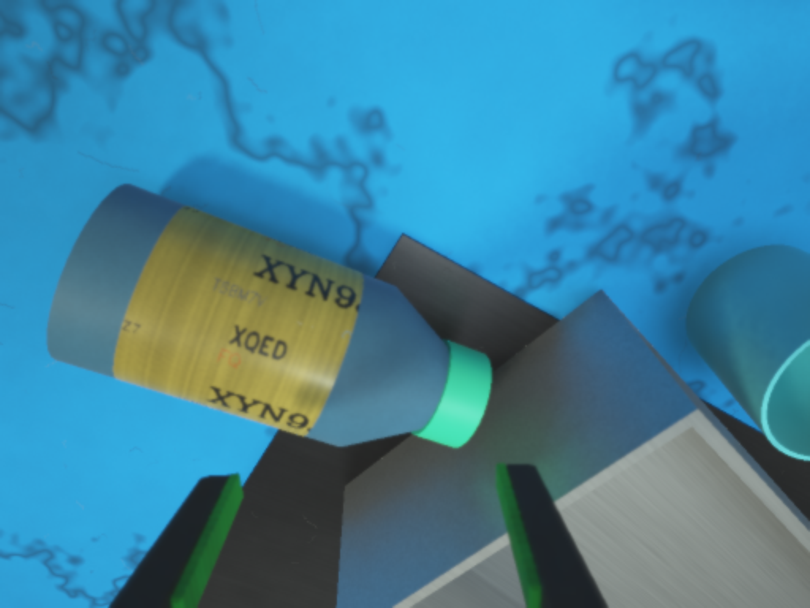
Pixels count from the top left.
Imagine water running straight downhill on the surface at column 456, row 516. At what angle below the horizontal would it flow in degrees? 90 deg.
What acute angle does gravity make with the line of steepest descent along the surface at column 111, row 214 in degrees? 24 deg.
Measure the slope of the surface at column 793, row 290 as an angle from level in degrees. 87 deg.
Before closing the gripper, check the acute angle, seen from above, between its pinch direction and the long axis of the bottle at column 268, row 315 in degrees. 27 deg.
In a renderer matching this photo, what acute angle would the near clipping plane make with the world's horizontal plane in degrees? 28 deg.
